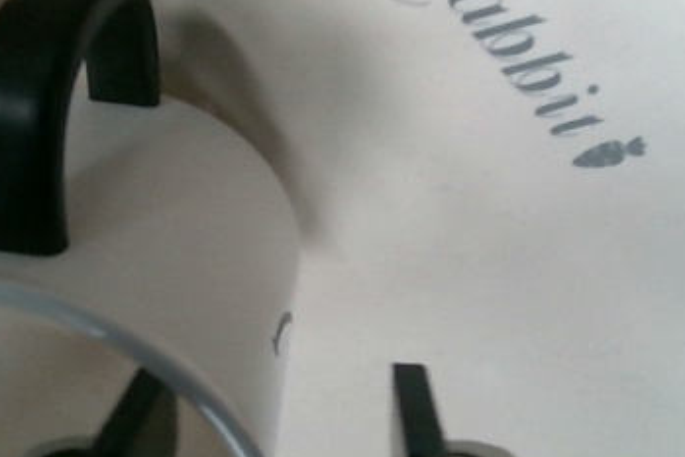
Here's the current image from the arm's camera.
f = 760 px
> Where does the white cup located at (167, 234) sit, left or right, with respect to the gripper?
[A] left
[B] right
A
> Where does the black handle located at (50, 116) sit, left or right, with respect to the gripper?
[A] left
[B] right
A
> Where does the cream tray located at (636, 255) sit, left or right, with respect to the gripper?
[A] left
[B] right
B
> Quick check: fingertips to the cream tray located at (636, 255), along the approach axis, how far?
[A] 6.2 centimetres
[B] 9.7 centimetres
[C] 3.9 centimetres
C
